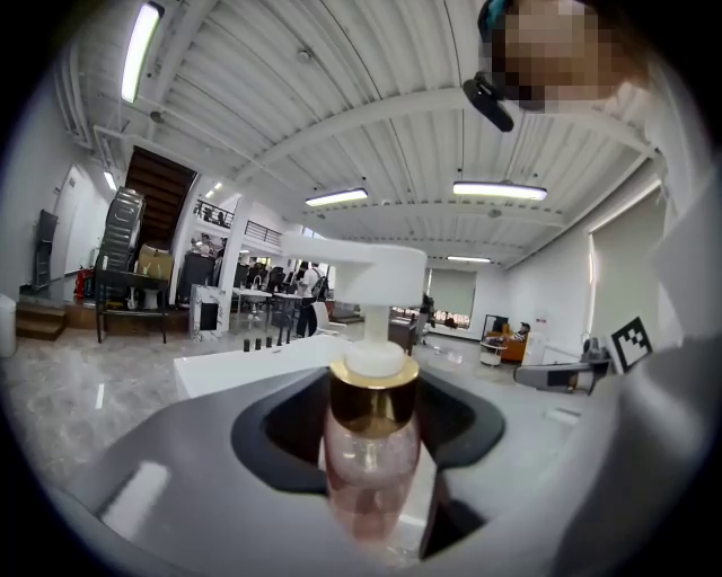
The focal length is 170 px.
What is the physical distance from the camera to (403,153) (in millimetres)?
1750

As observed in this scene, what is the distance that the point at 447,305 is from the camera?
527.7 centimetres

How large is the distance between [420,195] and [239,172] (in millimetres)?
3089

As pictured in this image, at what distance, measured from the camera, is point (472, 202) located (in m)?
2.361

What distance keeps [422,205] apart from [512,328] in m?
4.293

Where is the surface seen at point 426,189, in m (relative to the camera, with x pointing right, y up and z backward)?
(0.964, 1.522, -2.366)

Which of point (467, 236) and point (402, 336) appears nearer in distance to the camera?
point (402, 336)

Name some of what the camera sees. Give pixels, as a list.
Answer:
- pink bottle (369,472)

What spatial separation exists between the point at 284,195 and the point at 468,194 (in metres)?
3.414

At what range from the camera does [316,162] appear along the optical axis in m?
2.109

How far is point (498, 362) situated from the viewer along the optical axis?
2.906 meters

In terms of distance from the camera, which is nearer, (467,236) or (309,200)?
(309,200)

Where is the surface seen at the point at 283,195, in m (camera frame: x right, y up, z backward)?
(-1.695, 1.920, -3.116)

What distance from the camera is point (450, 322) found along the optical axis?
5.173 metres

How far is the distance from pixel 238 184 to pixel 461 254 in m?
5.528

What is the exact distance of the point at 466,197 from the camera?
230.3 cm

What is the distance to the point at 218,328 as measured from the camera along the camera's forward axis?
2.108m

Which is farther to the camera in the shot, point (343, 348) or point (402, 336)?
point (402, 336)
